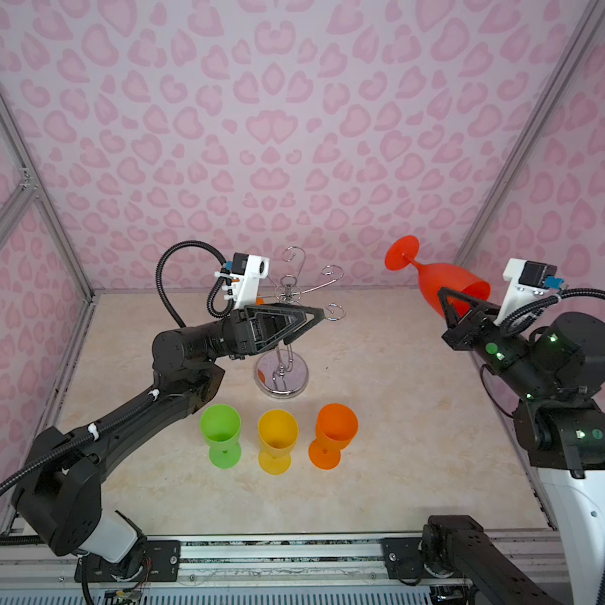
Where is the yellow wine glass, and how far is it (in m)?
(278, 430), 0.813 m
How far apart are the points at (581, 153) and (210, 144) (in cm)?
79.2
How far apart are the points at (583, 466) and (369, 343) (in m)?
0.706
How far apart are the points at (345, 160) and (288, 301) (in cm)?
42.7
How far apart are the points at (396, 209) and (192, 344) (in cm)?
79.8
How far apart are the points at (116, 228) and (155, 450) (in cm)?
62.4
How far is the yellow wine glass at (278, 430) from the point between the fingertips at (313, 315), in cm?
38.7
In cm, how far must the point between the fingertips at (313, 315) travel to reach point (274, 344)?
7.1
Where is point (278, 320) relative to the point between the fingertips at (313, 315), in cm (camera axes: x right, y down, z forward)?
-4.2, 0.6, 6.8
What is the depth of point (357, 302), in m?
1.227
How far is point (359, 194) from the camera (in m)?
1.019
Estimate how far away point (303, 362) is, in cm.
103.4
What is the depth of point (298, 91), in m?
0.831
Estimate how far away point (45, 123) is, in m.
0.860
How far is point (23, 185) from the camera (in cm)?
91.0
